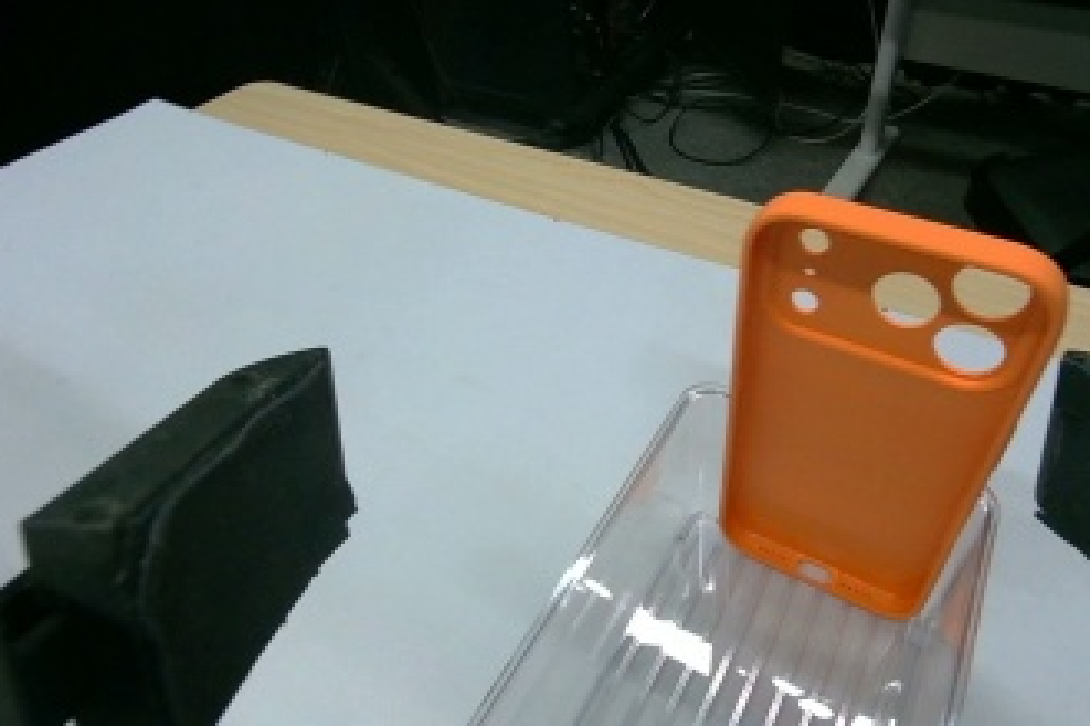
Which side of centre, left or right, is the only one the orange case at (x=872, y=412) is absent from?
Left.
Counting pixel columns from the left edge, does the orange case at (x=872, y=412) come after the middle column?
Yes.
